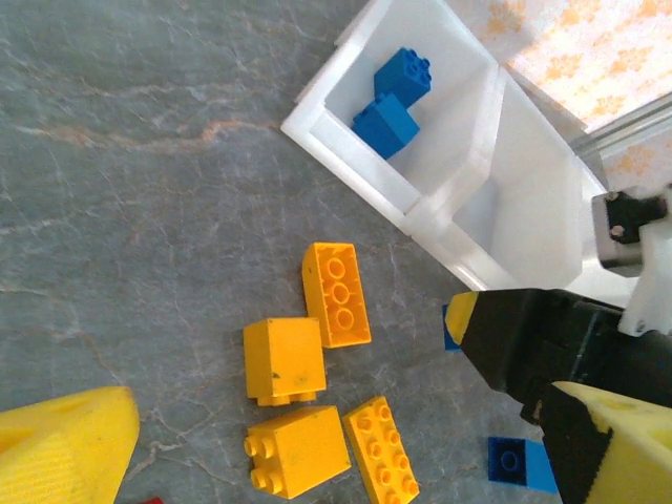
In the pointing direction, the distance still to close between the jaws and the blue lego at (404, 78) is 30.6 centimetres.
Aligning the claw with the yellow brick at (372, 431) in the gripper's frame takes 2.2 centimetres right and 13.3 centimetres down.
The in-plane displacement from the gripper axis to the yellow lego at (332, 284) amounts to 0.3 centimetres left and 5.7 centimetres down.
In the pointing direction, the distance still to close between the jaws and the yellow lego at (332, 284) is 15.4 centimetres.
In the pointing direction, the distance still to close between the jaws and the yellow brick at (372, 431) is 10.8 centimetres.
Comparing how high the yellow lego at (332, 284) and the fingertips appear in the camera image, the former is higher.
